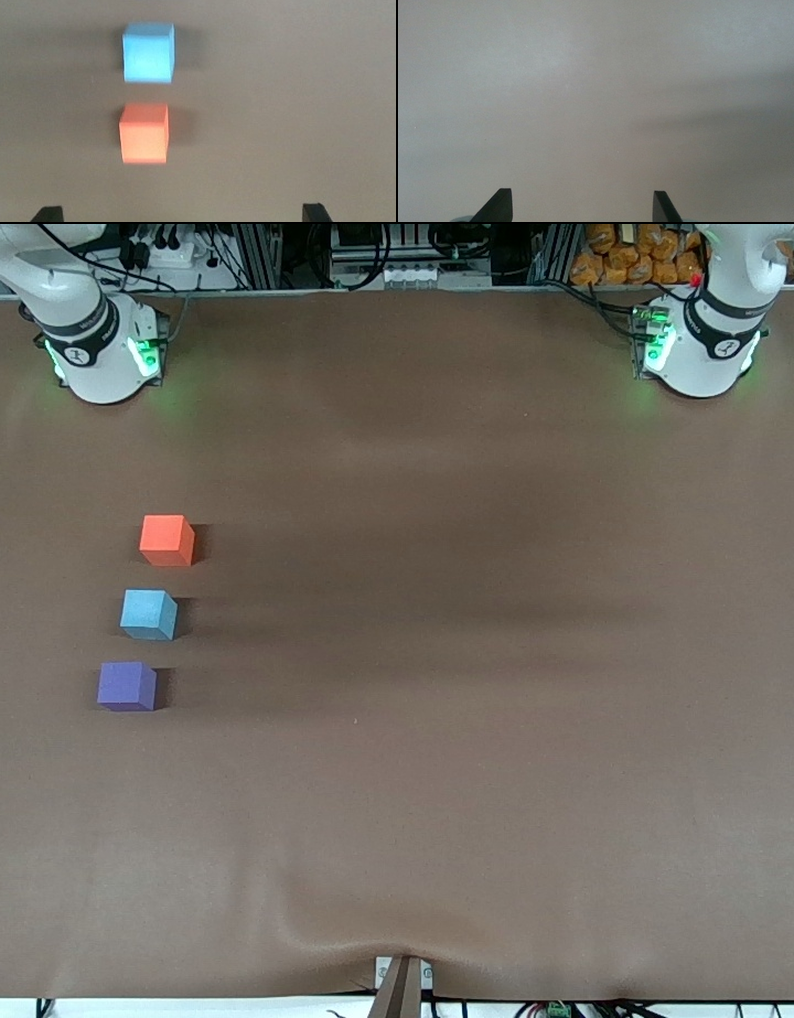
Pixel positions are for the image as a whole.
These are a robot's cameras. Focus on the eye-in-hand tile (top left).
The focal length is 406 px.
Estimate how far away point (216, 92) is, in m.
0.602
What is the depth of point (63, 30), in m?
0.566
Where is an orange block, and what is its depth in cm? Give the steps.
Location: (144, 132)
Edges: (143, 104), (143, 164)
Size in the image = 164 - 104 = 60 px
Real size ~ 8.8 cm
Distance = focal length * real size / size in the image = 406 * 8.8 / 60 = 59.5 cm
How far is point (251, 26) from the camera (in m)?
0.562
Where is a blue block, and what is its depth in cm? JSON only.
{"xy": [149, 50], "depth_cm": 50.3}
